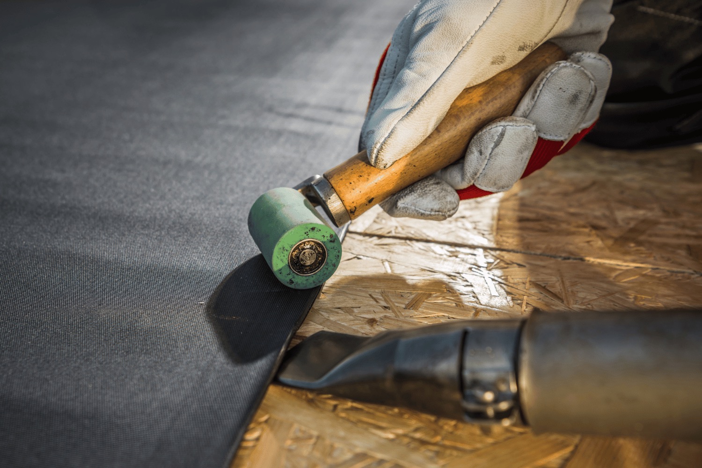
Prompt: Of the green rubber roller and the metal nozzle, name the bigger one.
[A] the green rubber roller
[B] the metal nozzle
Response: B

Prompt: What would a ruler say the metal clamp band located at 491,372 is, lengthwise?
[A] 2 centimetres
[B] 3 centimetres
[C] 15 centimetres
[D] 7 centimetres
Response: B

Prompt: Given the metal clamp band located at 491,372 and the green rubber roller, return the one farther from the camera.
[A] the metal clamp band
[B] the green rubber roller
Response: B

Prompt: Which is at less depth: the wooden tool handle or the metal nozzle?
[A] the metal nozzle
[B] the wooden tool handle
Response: A

